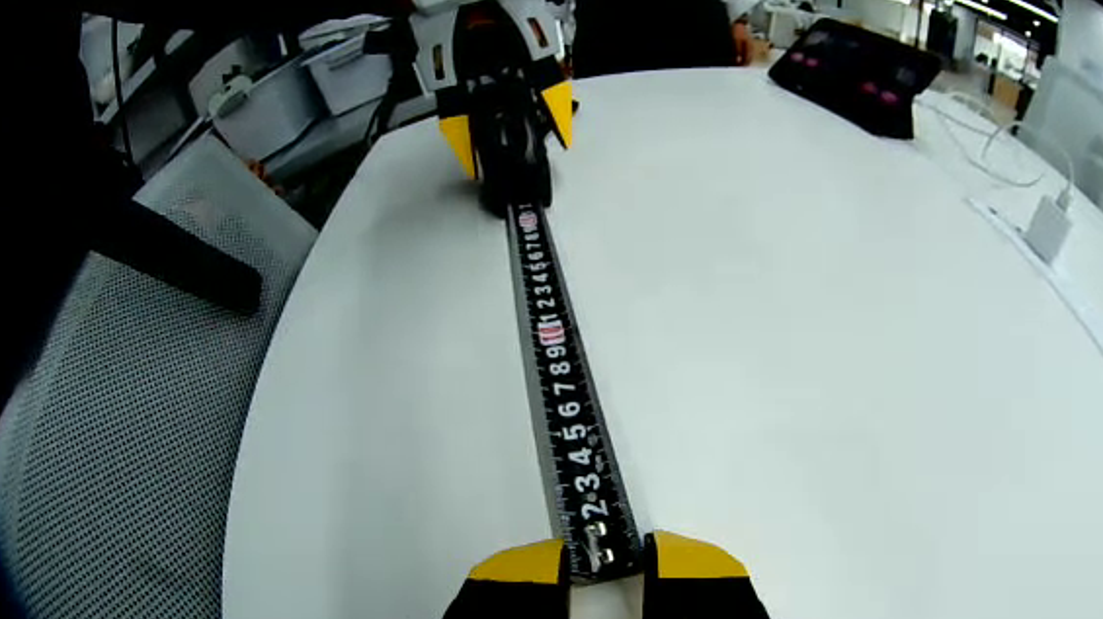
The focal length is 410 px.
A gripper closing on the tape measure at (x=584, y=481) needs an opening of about 2.5cm.
